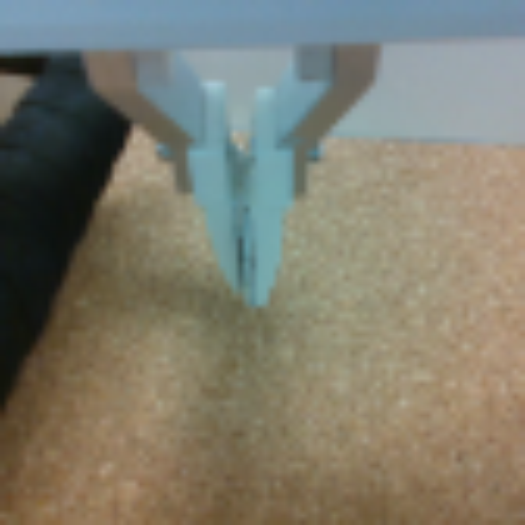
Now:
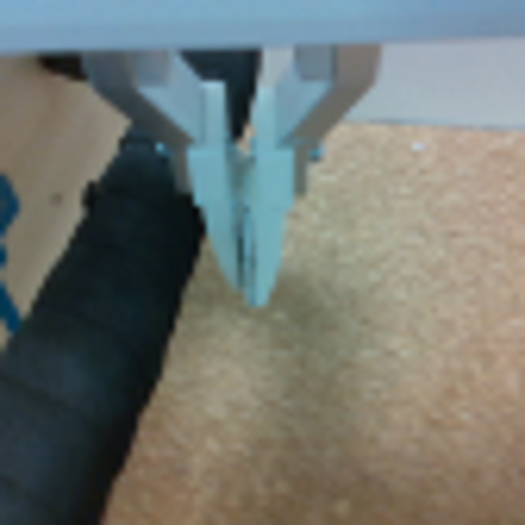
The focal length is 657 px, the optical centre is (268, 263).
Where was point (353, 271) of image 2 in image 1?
[160, 261]
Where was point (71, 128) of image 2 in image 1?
out of view
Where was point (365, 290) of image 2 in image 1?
[169, 277]
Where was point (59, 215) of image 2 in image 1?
out of view
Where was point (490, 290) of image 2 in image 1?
[284, 274]
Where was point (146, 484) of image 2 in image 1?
out of view
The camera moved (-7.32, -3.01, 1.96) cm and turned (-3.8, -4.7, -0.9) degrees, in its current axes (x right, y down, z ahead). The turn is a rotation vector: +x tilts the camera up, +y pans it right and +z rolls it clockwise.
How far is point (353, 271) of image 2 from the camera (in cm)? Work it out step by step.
Same point in image 1: (160, 261)
Lens distortion: small
Without the rotation = (160, 261) rotated by (3.8, 4.7, 0.9) degrees = (215, 216)
Shift in x = 215 - 353 = -138 px
Pixels from centre = 215 - 268 = -53 px
Depth = (focal length * move right - pixels from centre * move ahead) / shift = (657 * (-7.32) - (-53) * 1.96) / (-138) = (-4809.24 - (-103.88)) / (-138) = -4705.36 / (-138) = 34.1 cm
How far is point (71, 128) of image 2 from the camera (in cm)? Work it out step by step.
Same point in image 1: out of view, so can't triangulate
Depth by eye: about 50.4 cm
